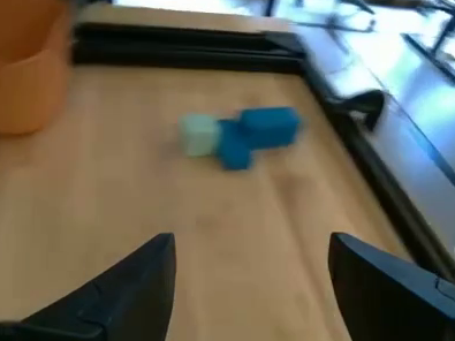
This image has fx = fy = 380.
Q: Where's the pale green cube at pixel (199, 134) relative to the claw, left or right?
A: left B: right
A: A
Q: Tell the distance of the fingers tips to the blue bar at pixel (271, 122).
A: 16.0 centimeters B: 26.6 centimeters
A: B
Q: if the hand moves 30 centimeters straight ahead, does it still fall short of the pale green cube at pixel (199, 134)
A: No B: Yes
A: A
